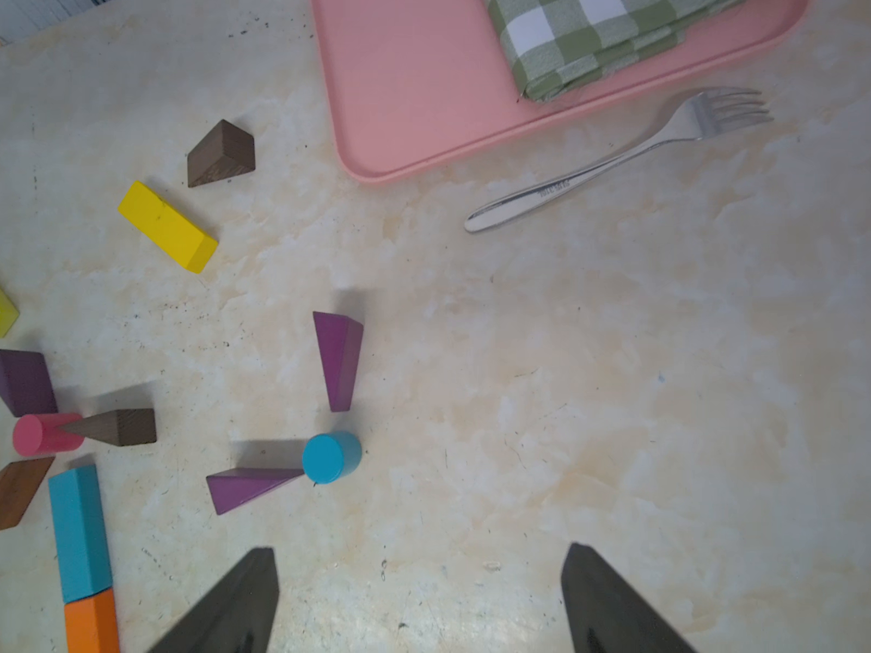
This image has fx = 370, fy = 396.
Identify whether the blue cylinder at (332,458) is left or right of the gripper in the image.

left

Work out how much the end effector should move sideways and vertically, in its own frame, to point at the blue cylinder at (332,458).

5.8 cm left; 7.1 cm down

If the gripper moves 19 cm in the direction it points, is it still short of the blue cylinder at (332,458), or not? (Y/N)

N

